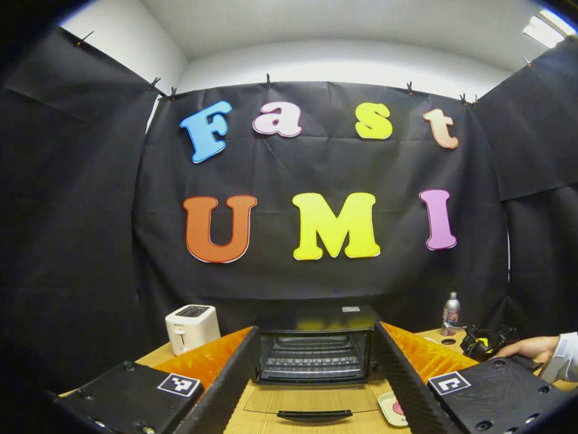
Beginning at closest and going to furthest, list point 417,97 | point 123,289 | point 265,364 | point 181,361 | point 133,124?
point 181,361
point 265,364
point 123,289
point 133,124
point 417,97

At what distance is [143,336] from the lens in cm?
73.5

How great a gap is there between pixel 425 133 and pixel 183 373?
122.9 cm

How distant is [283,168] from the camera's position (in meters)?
0.955

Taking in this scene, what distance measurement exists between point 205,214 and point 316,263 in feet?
1.594

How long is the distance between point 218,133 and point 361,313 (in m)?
0.997

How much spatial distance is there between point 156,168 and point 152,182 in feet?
0.238

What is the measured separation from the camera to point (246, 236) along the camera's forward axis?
885 mm

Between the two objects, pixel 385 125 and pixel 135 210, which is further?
pixel 385 125

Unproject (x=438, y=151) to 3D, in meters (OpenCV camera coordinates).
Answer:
(0.682, -0.357, 0.901)

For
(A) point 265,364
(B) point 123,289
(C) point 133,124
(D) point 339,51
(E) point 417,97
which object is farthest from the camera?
(D) point 339,51

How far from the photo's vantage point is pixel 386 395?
13.46 inches

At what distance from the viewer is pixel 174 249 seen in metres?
0.867

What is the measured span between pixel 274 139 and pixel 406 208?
65.2cm

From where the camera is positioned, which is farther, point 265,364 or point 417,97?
point 417,97

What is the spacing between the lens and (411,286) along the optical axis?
31.18 inches

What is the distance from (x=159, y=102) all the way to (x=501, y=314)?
2082 mm

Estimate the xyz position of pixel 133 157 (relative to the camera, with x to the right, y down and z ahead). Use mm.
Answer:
(-693, -301, 846)

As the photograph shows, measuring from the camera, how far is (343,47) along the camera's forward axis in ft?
3.933

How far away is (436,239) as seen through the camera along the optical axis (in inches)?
32.11

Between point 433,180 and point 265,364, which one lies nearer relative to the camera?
point 265,364

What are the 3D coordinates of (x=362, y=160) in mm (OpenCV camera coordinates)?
(303, -273, 937)

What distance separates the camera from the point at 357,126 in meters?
0.974
